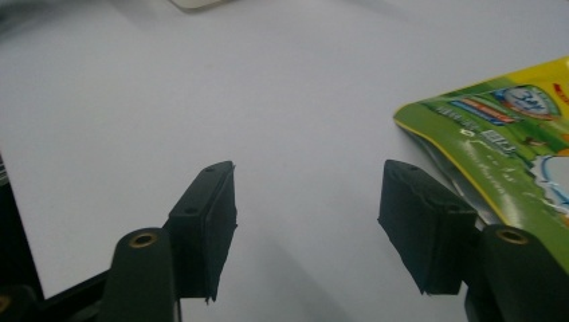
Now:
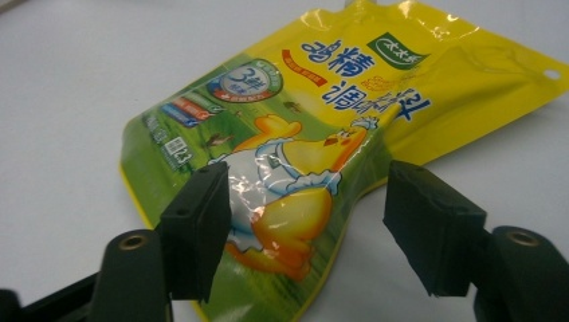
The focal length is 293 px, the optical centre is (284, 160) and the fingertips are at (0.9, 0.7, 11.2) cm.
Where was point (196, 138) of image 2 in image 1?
[511, 135]
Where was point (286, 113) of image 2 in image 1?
out of view
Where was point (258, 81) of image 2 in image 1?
[537, 104]
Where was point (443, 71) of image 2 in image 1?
out of view
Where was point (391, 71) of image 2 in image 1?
out of view
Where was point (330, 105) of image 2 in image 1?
out of view
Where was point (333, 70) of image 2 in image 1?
out of view
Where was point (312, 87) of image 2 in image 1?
out of view
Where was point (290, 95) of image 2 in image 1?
out of view
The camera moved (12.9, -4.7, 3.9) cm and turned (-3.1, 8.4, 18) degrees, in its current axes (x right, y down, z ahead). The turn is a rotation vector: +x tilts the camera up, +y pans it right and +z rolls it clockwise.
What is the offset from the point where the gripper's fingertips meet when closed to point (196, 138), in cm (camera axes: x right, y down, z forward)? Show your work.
Match in image 1: (511, 135)
Lens distortion: small
Corrected for the turn = (511, 135) rotated by (3.1, -8.4, -18) degrees = (433, 65)
Disparity in x = 433 − 196 = 237 px
Pixels from centre = 433 − 284 = 149 px
Depth = (focal length × move right − pixels from centre × move ahead) / disparity = (293 × 12.9 − 149 × 3.9) / 237 = (3779.7 − 581.1) / 237 = 3198.6 / 237 = 13.5 cm
Right of the camera = (x − centre x) × depth / focal length = (196 − 284) × 13.5 / 293 = -4.1 cm
Down from the camera = (y − centre y) × depth / focal length = (138 − 160) × 13.5 / 293 = -1.0 cm
Offset = (right, down, depth) − fingertips = (-4.1, -1.0, 13.5) − (0.9, 0.7, 11.2) = (-5.0, -1.7, 2.3) cm
Would the fingertips close on that exact spot? no
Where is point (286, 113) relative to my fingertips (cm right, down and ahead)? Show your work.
Match in image 1: out of view, so can't triangulate
Estimated depth ≈ 14.4 cm
Right of the camera = (x − centre x) × depth / focal length = (286 − 284) × 14.4 / 293 = 0.1 cm
Down from the camera = (y − centre y) × depth / focal length = (113 − 160) × 14.4 / 293 = -2.3 cm
Offset = (right, down, depth) − fingertips = (0.1, -2.3, 14.4) − (0.9, 0.7, 11.2) = (-0.8, -3.0, 3.2) cm
Would the fingertips close on that exact spot? no
